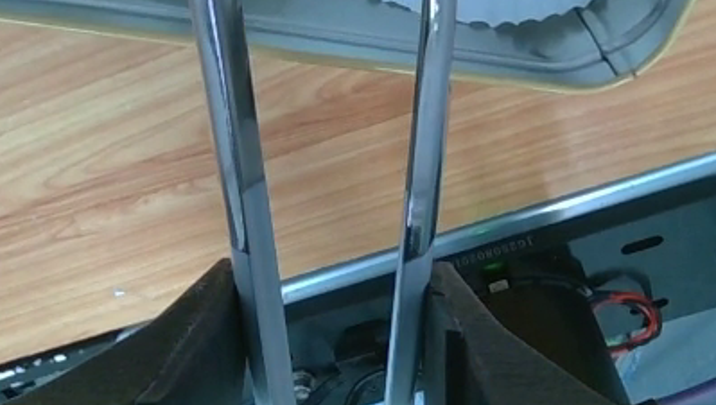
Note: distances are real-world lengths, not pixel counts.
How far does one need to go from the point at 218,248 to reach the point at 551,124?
0.12 metres

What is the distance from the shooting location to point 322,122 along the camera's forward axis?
0.801 feet

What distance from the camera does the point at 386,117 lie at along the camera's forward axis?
24.5 cm

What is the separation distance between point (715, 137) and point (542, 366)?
0.670 ft

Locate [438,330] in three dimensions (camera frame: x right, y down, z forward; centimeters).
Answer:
(1.2, 1.8, 11.2)

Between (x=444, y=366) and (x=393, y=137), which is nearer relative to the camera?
(x=444, y=366)

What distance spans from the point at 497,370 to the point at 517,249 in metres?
0.20

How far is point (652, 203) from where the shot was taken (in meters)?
0.28

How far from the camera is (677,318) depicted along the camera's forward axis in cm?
33.4

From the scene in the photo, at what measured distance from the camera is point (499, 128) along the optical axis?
0.25 metres

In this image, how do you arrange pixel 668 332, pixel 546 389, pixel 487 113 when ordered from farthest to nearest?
pixel 668 332 > pixel 487 113 > pixel 546 389

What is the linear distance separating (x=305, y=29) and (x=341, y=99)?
0.222ft

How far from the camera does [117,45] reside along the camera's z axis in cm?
21.8

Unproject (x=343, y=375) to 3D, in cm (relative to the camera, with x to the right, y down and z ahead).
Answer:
(-0.6, 7.3, 32.9)

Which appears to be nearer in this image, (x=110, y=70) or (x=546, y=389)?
(x=546, y=389)

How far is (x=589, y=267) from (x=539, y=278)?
0.03 m

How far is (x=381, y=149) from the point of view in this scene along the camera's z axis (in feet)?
0.83

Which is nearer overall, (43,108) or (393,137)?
(43,108)

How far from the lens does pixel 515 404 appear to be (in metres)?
0.08

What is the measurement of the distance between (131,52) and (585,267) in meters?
0.18

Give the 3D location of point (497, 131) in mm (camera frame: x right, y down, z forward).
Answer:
(46, -23, 254)

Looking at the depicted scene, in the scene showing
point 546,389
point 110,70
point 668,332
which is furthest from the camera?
point 668,332

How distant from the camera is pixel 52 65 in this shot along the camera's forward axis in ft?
0.72
